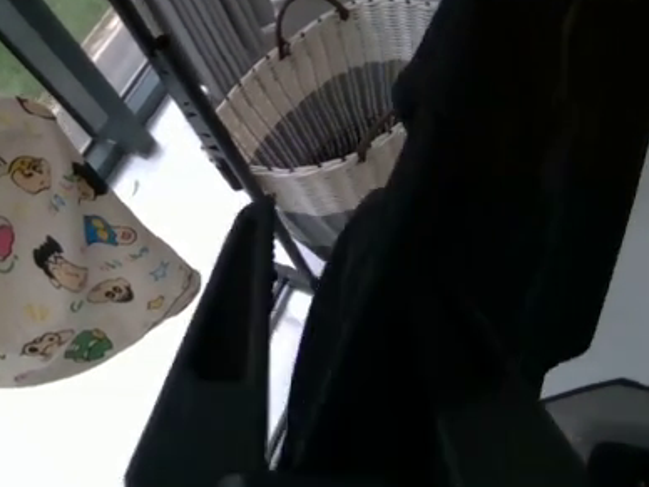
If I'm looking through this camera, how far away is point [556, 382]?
1.05 meters
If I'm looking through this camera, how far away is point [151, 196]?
1.48 meters
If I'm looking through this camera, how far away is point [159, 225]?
1.42 meters
